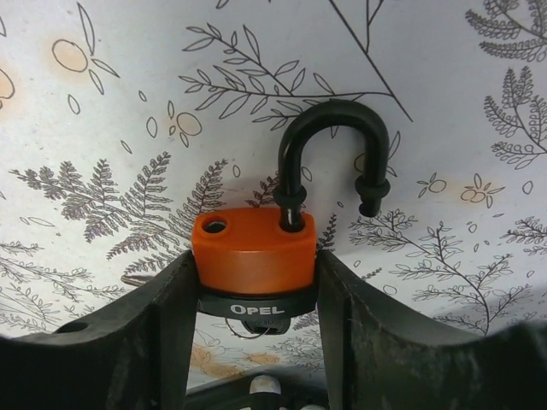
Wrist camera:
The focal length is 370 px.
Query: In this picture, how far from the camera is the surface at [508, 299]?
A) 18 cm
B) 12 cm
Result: A)
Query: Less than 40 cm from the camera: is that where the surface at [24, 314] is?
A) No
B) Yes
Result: B)
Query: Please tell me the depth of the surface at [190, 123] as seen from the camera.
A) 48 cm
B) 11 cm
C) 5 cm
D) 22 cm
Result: B)
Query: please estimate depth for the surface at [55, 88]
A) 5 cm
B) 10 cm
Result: B)
